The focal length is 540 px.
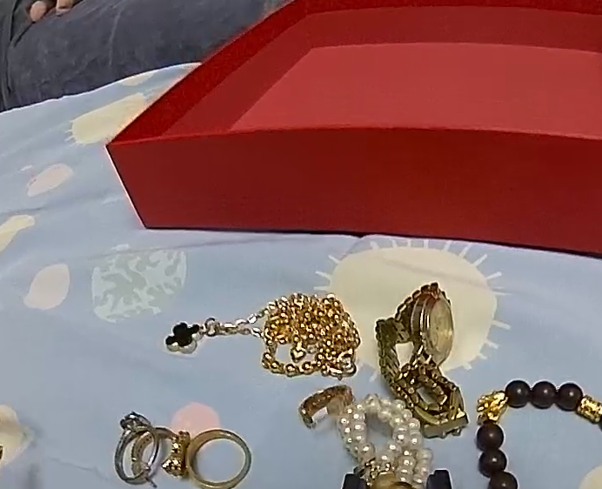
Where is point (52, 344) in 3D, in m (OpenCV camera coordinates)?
(-0.109, 0.038, 0.214)

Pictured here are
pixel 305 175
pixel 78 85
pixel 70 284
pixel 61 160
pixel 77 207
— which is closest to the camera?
pixel 305 175

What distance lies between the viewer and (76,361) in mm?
202

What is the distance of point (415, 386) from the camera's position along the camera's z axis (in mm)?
150

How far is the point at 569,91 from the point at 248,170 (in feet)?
0.665

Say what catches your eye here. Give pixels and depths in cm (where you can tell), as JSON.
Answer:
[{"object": "pearl bracelet", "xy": [389, 471]}, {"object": "empty red box", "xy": [412, 188], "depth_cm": 19.3}, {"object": "black clover", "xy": [299, 327], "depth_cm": 18.7}, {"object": "gold watch", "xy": [424, 351], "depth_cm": 15.6}]

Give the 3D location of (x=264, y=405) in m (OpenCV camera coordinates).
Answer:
(-0.012, 0.051, 0.167)

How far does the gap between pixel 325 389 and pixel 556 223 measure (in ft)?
0.330

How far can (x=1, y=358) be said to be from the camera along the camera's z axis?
0.215m

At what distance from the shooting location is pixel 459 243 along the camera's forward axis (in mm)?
200

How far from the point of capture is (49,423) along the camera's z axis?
18.0 centimetres

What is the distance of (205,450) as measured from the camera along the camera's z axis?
0.158 m

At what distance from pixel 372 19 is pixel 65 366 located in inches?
12.66

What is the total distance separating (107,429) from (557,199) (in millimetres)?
176

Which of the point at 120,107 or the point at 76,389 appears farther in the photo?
the point at 120,107

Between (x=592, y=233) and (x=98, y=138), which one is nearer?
(x=592, y=233)

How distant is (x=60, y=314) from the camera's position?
0.227 meters

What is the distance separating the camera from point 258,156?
209mm
